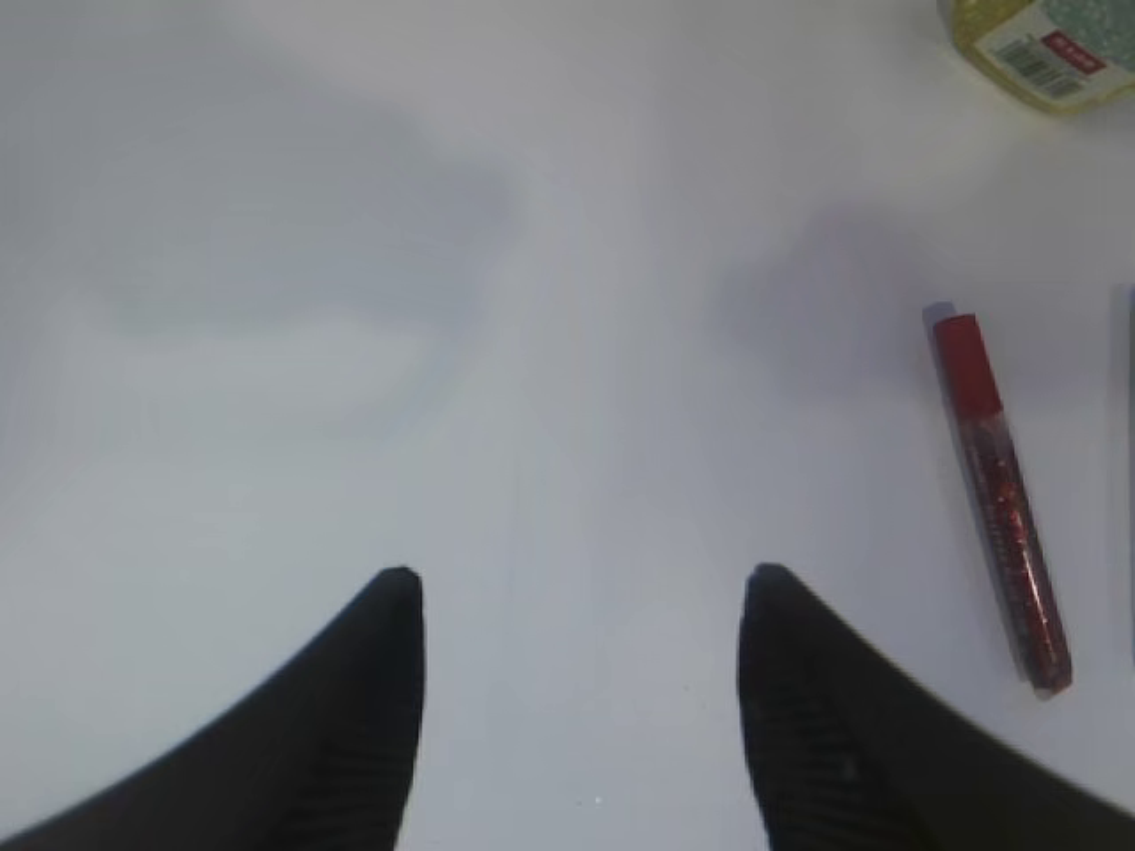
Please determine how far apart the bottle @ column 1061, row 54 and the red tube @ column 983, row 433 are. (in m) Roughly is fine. about 0.11 meters
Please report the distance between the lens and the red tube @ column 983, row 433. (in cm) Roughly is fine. about 28 centimeters
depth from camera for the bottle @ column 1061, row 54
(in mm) about 256 millimeters
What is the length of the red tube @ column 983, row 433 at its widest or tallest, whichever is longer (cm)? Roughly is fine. about 13 centimeters
